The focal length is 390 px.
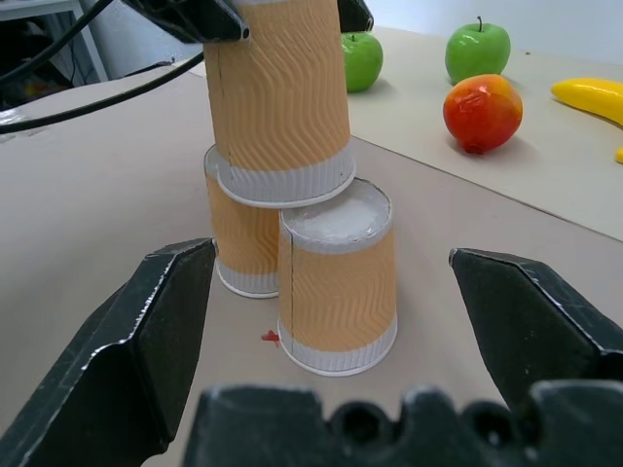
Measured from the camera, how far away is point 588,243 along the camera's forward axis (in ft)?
0.897

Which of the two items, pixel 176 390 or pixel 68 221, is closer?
pixel 176 390

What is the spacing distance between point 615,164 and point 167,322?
0.433m

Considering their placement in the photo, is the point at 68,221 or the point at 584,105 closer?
the point at 68,221

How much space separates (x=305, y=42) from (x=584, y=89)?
0.411 meters

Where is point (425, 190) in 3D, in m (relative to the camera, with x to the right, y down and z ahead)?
(0.107, -0.038, 0.340)

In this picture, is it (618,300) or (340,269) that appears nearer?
(340,269)

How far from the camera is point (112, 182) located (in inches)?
15.06

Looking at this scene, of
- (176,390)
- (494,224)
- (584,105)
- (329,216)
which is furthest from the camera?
(584,105)

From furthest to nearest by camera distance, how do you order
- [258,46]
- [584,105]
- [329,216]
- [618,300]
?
[584,105]
[618,300]
[329,216]
[258,46]

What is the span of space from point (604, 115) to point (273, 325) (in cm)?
42.5

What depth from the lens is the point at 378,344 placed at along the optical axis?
0.210 m

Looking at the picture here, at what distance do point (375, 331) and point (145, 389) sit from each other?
0.515 feet

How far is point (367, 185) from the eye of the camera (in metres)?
0.198

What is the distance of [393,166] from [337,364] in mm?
228

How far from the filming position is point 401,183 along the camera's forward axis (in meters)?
0.351

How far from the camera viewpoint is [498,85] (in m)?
0.335

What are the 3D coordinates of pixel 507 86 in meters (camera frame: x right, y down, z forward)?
(0.180, -0.131, 0.338)

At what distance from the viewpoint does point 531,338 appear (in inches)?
2.73

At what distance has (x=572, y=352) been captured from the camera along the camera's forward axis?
6.1 centimetres

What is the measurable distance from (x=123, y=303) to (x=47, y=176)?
1.377 feet

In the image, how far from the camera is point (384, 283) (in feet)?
0.632

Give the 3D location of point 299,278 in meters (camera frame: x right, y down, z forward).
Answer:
(-0.003, 0.021, 0.182)
